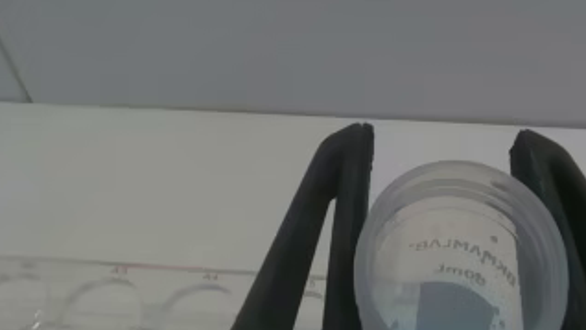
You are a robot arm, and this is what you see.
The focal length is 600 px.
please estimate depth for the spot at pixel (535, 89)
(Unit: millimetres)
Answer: 358 mm
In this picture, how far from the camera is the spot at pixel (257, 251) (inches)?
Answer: 13.1 in
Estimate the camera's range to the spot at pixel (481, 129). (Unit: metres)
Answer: 0.379 m
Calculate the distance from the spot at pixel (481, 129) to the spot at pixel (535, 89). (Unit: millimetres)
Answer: 43 mm
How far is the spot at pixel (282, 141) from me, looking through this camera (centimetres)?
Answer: 39.5 cm
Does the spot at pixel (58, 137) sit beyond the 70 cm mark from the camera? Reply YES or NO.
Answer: NO
